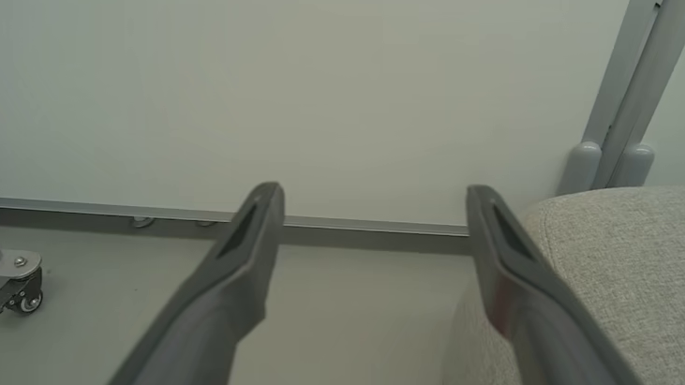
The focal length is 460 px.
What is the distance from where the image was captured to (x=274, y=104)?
1.930 ft

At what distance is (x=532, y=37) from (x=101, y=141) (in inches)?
22.88

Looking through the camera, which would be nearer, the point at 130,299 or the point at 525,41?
the point at 525,41

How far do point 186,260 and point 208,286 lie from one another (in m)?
0.695

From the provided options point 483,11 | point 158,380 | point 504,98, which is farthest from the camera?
point 504,98

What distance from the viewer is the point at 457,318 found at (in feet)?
1.323

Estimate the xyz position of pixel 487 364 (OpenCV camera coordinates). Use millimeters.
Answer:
(96, 113, 306)

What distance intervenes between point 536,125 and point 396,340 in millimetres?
336

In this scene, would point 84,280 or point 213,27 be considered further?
point 84,280

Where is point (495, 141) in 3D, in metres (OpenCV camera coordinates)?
(0.203, -0.067, 0.597)

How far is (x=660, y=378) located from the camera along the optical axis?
0.706 ft

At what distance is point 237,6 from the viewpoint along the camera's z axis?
51.6 cm

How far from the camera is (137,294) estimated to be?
683 millimetres

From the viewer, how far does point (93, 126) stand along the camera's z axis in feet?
2.066

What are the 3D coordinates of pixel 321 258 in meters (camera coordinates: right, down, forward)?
(-0.032, 0.104, 0.742)

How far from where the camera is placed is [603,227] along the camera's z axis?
0.302 m

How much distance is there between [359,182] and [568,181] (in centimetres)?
28.6

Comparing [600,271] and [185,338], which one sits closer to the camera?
[185,338]

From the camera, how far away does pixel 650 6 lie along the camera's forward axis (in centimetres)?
48.2

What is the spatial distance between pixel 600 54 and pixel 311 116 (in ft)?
1.176

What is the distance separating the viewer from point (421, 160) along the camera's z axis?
2.044ft

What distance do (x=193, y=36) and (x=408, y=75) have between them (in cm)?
26.2

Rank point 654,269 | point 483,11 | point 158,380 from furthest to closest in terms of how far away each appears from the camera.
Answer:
point 483,11 > point 654,269 > point 158,380
